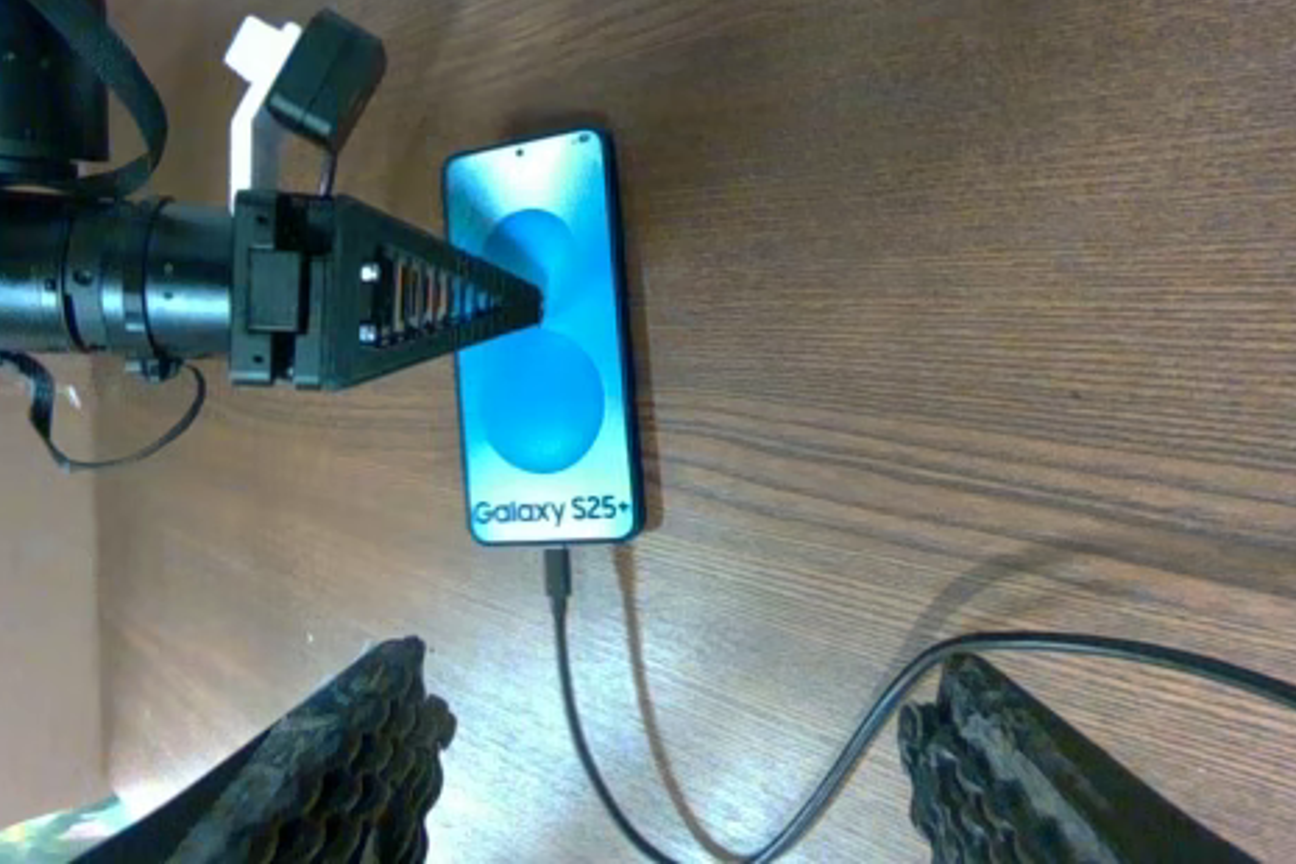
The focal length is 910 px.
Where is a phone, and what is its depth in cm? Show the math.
Location: (547, 422)
Edges: (524, 142), (557, 542)
Size in pixels = sqrt((557 - 524)^2 + (542 - 142)^2) = 401 px
True size ≈ 15.8 cm
Distance from the camera = focal length * true size / size in pixels = 910 * 15.8 / 401 = 35.9 cm
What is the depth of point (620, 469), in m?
0.340
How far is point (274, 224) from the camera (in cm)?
29.2
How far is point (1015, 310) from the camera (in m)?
0.243
